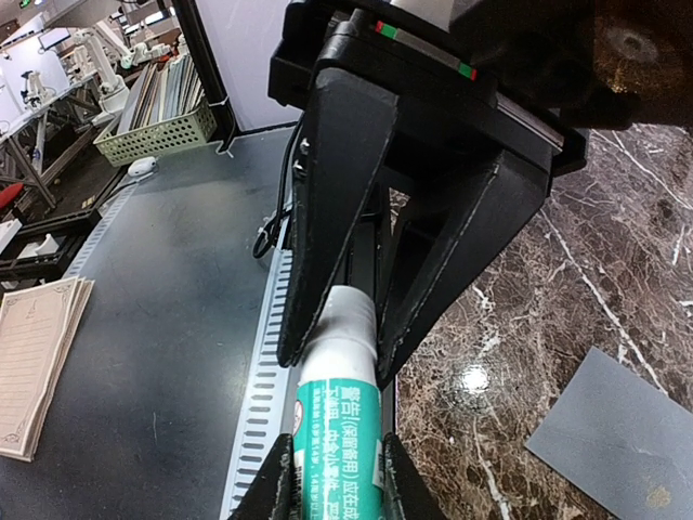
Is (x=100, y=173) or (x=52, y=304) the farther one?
(x=100, y=173)

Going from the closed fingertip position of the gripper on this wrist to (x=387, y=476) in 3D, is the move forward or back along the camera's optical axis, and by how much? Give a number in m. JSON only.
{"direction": "back", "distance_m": 0.021}

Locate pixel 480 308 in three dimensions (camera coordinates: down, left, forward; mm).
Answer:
(42, -129, 315)

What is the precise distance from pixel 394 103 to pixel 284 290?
12.01 inches

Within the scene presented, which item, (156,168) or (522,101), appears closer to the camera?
(522,101)

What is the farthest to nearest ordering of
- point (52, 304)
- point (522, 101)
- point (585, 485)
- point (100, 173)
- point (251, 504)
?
point (100, 173)
point (52, 304)
point (585, 485)
point (522, 101)
point (251, 504)

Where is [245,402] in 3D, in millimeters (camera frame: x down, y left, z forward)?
(119, 77, 290)

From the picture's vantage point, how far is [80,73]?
2787mm

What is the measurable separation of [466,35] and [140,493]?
0.352 m

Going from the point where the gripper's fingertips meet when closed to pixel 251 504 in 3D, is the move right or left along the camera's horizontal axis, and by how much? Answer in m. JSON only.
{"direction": "left", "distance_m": 0.017}

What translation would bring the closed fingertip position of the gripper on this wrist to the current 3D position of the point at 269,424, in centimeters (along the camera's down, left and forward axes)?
(7.8, 5.4, 18.1)

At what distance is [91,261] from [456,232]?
1.857 feet

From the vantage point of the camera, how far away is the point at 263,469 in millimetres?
72

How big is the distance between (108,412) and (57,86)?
3771mm

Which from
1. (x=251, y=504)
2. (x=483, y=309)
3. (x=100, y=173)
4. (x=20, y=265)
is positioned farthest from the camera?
(x=100, y=173)

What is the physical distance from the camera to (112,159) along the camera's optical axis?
709mm

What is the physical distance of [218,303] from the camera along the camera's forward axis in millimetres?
376

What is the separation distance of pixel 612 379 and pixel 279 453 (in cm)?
28.8

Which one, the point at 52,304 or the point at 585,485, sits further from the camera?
the point at 52,304

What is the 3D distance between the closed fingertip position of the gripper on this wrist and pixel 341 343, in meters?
0.030

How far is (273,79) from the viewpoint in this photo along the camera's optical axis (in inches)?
4.30

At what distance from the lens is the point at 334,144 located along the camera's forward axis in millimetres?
83

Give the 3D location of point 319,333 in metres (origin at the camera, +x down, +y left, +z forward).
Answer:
(0.020, 0.005, 0.104)

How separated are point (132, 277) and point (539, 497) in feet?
1.626

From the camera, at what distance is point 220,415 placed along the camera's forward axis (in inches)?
11.24

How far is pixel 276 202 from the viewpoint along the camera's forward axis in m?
0.483

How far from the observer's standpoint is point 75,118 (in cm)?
302.9
